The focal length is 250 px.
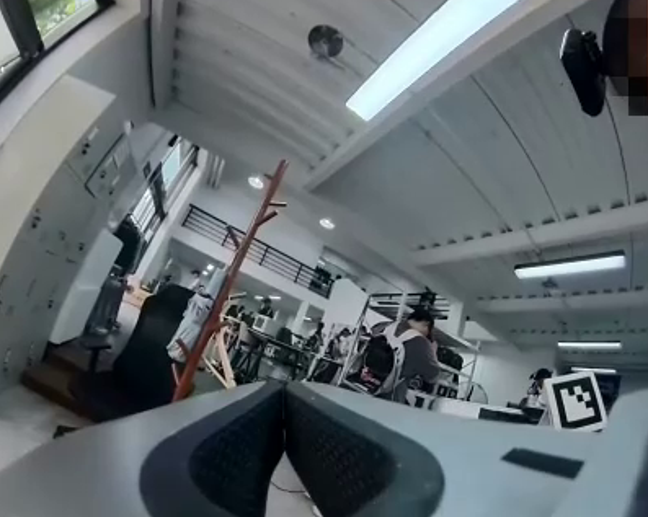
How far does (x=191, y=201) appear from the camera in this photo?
4652mm

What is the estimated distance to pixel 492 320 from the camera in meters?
4.434

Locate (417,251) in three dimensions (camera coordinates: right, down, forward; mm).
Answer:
(1385, -99, 3643)

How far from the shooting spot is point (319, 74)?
1650mm

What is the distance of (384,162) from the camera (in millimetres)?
2335

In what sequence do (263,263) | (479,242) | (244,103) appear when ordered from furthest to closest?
(263,263) → (479,242) → (244,103)

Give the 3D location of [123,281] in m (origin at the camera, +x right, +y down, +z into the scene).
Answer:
(-2.483, 0.283, 2.457)

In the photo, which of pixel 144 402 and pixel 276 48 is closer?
pixel 144 402

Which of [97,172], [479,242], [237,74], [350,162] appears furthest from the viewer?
[479,242]

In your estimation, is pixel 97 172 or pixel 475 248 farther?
pixel 475 248

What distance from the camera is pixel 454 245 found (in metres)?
3.164

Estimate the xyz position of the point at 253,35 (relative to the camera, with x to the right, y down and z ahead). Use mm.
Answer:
(-452, -1672, 1416)

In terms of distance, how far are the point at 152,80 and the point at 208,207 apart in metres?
3.347

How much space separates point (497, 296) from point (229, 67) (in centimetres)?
504.8

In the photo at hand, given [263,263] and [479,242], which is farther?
[263,263]

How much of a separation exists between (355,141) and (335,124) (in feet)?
0.950

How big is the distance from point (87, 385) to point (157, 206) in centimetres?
423.6

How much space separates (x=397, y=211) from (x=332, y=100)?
156.4 cm

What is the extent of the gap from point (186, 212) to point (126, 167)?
358.2 cm

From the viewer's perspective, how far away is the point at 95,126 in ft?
2.831

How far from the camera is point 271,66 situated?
5.433 ft

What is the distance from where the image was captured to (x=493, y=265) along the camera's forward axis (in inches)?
127.50

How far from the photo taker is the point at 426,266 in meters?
3.755
